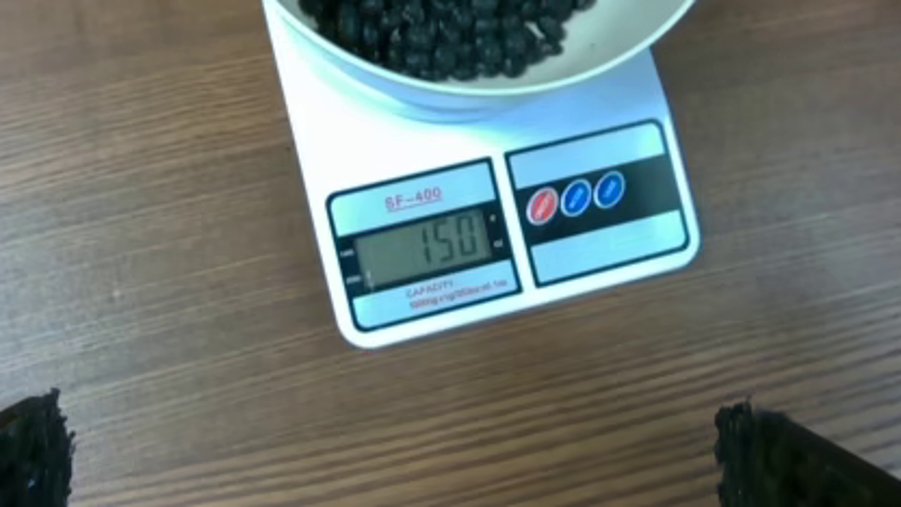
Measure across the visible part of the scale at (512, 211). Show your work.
True size ≈ 15.0 cm
Opposite edges: (306, 183), (663, 94)
Size in pixels = sqrt((663 - 306)^2 + (183 - 94)^2) = 368 px
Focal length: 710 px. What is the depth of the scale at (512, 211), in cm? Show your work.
Depth = focal length * true size / size in pixels = 710 * 15.0 / 368 = 28.9 cm
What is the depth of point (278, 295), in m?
0.287
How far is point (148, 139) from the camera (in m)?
0.294
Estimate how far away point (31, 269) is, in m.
0.282
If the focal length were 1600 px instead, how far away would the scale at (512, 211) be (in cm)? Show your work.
Depth = focal length * true size / size in pixels = 1600 * 15.0 / 368 = 65.2 cm
